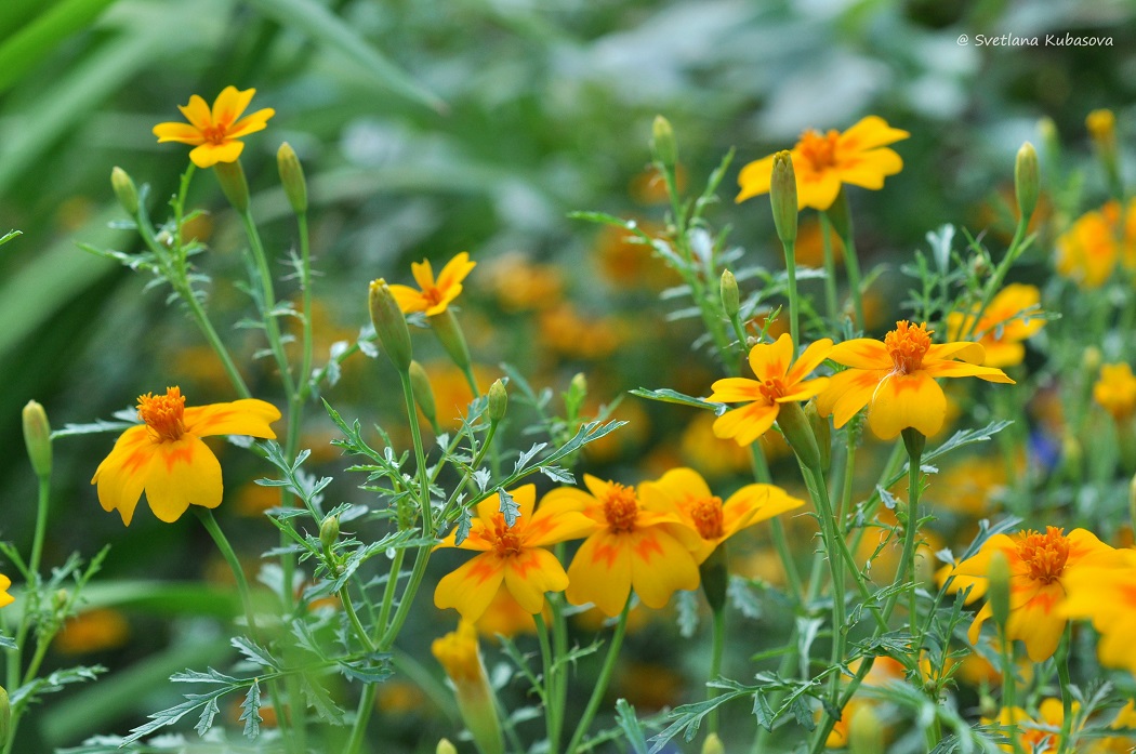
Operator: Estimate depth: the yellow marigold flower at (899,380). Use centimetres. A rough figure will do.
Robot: 22
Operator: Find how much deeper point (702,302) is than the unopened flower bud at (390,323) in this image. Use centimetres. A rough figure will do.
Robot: 5
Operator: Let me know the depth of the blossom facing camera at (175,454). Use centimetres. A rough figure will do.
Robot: 23
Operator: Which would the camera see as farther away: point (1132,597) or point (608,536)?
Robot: point (608,536)
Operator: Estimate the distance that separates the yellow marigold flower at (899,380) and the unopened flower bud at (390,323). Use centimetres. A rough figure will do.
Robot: 7
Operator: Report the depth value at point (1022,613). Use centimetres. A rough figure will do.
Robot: 22
